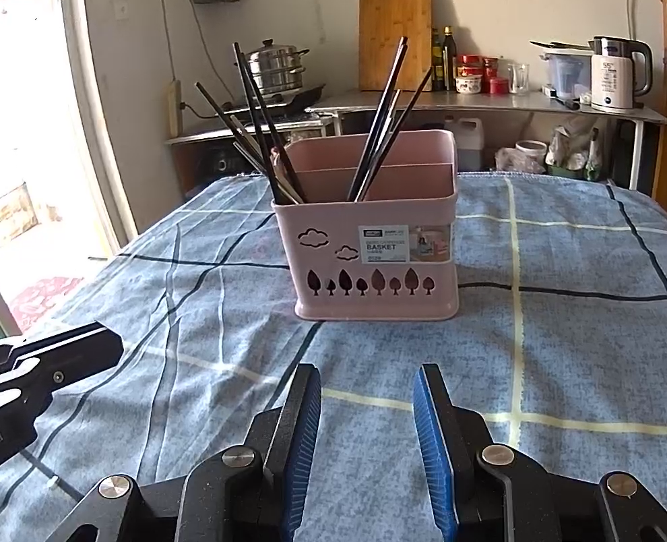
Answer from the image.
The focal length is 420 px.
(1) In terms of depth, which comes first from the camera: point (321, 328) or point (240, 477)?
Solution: point (240, 477)
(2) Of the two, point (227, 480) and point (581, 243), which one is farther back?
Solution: point (581, 243)
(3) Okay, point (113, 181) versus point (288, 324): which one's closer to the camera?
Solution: point (288, 324)
